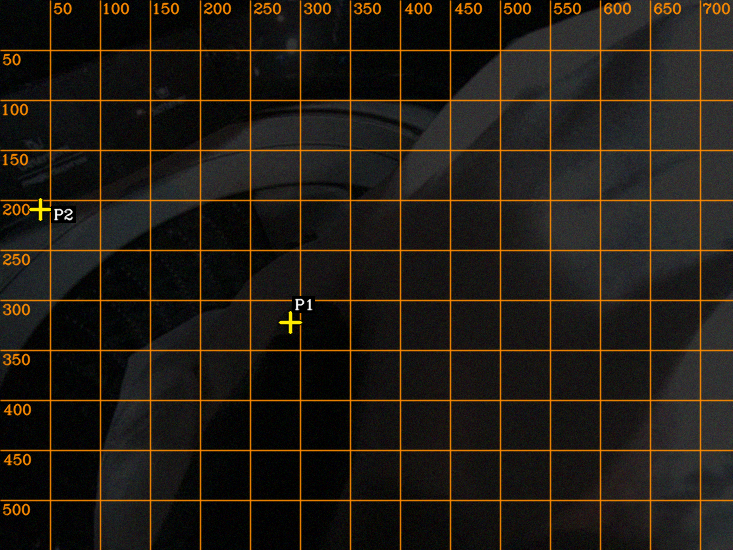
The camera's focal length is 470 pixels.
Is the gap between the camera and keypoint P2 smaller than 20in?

Yes

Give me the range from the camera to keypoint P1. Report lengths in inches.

3.4

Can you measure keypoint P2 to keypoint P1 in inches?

11.9

